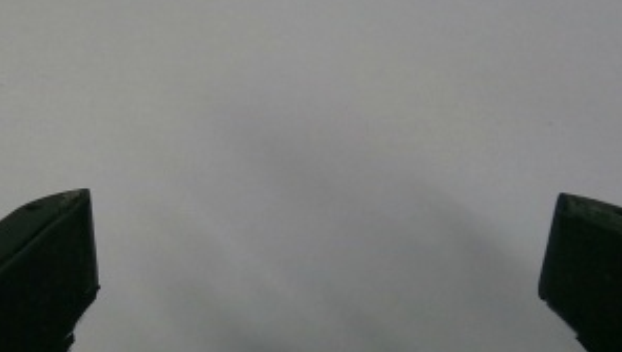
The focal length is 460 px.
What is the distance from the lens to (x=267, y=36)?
7.94 inches

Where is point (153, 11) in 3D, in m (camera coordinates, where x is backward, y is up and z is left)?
(-0.209, 0.078, 0.075)

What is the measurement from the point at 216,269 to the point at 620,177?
0.144 meters

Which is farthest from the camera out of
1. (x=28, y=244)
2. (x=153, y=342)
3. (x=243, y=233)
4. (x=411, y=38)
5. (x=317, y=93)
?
(x=411, y=38)

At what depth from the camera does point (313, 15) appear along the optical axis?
0.210m

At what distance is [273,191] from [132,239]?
50mm

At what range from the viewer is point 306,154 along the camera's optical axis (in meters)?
0.168

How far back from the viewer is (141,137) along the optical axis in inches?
6.65

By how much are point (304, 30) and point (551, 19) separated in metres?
0.113

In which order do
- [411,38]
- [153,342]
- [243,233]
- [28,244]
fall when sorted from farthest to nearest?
[411,38] → [243,233] → [153,342] → [28,244]

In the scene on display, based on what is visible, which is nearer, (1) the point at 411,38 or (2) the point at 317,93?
(2) the point at 317,93

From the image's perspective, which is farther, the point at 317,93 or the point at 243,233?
the point at 317,93

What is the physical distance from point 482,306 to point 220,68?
133 mm

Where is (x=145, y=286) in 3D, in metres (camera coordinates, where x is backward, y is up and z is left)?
(-0.138, -0.034, 0.052)

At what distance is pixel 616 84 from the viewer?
0.194m

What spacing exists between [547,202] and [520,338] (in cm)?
5.0

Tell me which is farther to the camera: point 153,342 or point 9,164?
point 9,164

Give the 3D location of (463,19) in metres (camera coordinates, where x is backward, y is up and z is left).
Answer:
(-0.213, 0.071, -0.069)

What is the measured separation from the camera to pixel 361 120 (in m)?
0.178

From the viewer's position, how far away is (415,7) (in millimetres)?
216

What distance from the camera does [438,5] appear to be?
8.58 inches

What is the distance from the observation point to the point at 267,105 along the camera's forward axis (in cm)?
18.0

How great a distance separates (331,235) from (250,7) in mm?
122
